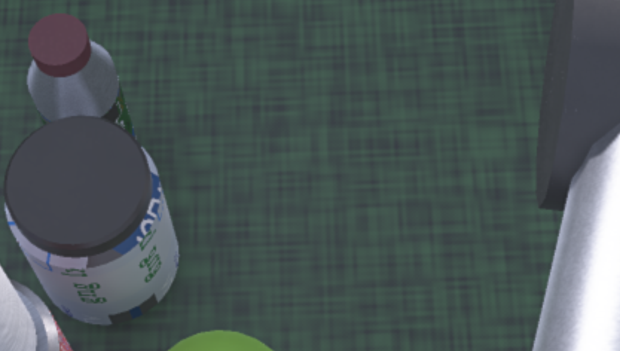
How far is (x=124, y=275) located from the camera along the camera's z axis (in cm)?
71.6

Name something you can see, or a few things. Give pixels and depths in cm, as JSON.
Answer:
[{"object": "jar", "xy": [91, 219], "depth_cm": 68.2}]

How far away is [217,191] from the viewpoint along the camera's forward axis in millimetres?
811

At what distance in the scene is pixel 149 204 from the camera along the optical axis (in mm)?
698

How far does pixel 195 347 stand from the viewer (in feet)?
2.305

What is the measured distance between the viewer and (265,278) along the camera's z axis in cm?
78.8

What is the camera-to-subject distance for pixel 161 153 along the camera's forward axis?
2.694ft

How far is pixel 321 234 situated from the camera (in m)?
0.798
